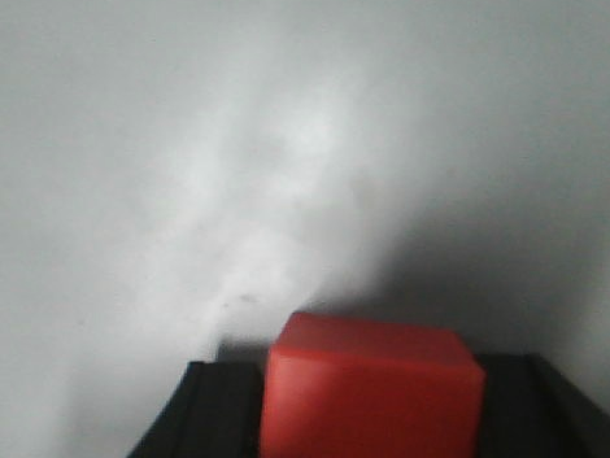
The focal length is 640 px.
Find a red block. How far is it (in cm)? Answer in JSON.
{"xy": [373, 402], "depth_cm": 9.7}
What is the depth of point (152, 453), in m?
0.088
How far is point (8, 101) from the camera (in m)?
0.142
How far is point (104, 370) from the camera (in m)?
0.145
